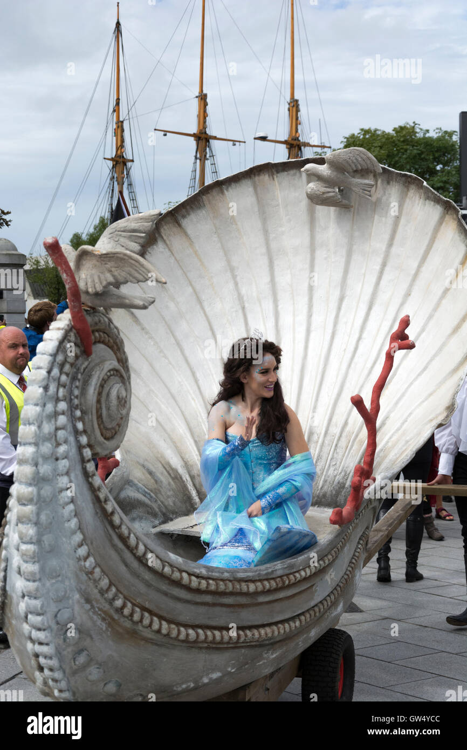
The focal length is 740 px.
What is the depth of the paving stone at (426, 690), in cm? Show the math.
Opposite edges: (393, 689), (466, 689)
Real size ≈ 31.4 cm
Size in pixels = 466 - 393 = 73 px
Depth = focal length * real size / size in pixels = 740 * 31.4 / 73 = 318.3 cm
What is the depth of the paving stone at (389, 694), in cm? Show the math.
Opposite edges: (353, 698), (425, 698)
Real size ≈ 30.6 cm
Size in pixels = 425 - 353 = 72 px
Depth = focal length * real size / size in pixels = 740 * 30.6 / 72 = 314.5 cm
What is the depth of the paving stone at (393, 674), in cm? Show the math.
Opposite edges: (356, 670), (430, 676)
Real size ≈ 34.1 cm
Size in pixels = sqrt((430 - 356)^2 + (676 - 670)^2) = 74 px
Depth = focal length * real size / size in pixels = 740 * 34.1 / 74 = 341.0 cm
